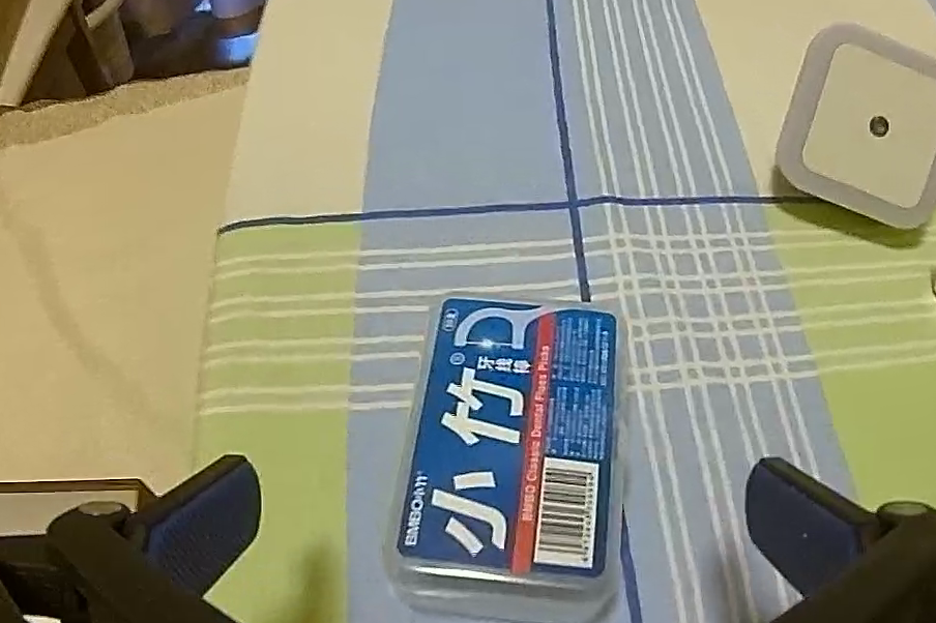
[request] Okay, and how long is the blue box located at (515,447)? (Unit: metres)
[reply] 0.085m
[request] Can I get the width of the blue box located at (515,447)? (Unit: metres)
[reply] 0.052m
